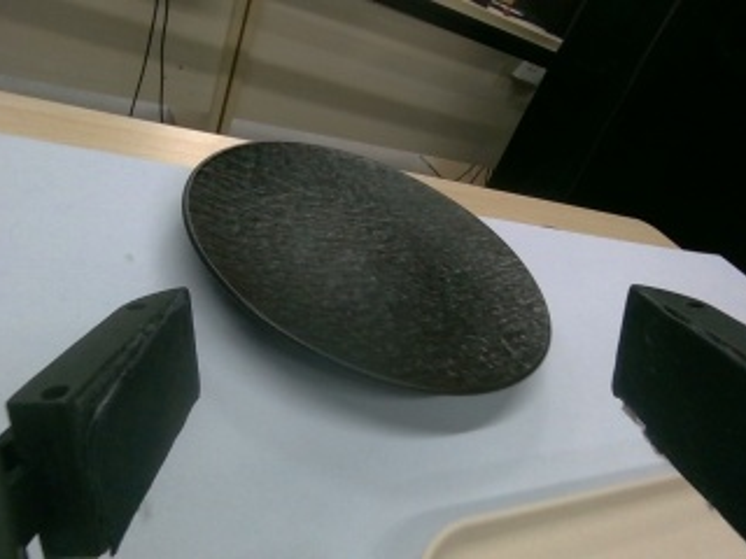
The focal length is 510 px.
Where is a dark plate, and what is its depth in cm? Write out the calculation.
Location: (364, 264)
Edge pixels: (189, 178), (544, 355)
Size in pixels = √((544 − 189)² + (355 − 178)²) = 397 px
Actual size ≈ 19.9 cm
Depth = focal length × actual size / size in pixels = 510 × 19.9 / 397 = 25.6 cm
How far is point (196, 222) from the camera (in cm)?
23.2
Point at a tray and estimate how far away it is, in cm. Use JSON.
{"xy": [562, 525], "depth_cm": 19.6}
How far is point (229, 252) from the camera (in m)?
0.233
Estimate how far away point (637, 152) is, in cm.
143.2
